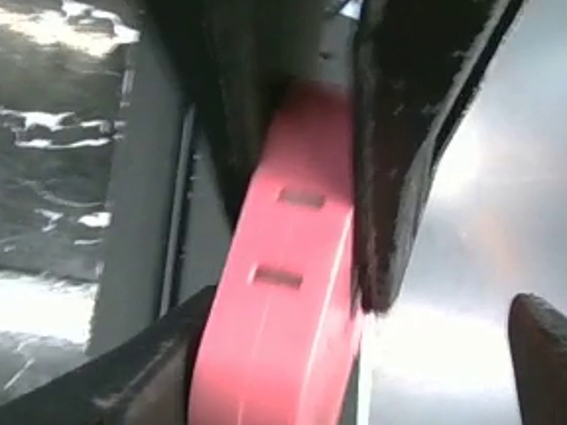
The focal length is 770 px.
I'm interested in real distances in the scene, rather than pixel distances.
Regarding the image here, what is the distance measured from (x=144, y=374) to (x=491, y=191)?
490 mm

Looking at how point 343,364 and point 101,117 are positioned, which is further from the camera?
point 101,117

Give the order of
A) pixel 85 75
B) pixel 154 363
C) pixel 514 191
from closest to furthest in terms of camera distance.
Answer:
pixel 154 363, pixel 85 75, pixel 514 191

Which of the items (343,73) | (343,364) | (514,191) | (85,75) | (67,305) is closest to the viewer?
(343,364)

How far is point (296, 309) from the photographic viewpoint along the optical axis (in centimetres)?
11.1

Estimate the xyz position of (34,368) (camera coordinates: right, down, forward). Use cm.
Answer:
(-11.7, 7.5, 38.3)

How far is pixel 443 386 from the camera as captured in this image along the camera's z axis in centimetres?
50.2

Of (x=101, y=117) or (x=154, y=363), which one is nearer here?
(x=154, y=363)

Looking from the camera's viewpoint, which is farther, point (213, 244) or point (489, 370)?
point (489, 370)

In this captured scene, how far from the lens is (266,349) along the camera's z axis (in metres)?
0.110

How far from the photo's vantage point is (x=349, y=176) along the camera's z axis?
117mm

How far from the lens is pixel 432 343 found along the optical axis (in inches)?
19.83

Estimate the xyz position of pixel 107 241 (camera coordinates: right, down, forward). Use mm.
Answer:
(-91, 15, 416)

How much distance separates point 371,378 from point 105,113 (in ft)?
0.723

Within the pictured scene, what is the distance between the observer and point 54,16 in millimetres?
420

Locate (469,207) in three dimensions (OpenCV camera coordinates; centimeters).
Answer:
(13.4, -0.4, 54.3)

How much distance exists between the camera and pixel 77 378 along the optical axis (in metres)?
0.100

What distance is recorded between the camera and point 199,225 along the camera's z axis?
43.9cm

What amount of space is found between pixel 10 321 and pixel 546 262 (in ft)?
1.255

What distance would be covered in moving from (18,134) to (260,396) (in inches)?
12.74

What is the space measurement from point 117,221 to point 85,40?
0.323ft

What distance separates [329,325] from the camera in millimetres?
115

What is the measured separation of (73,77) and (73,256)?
9.5 centimetres
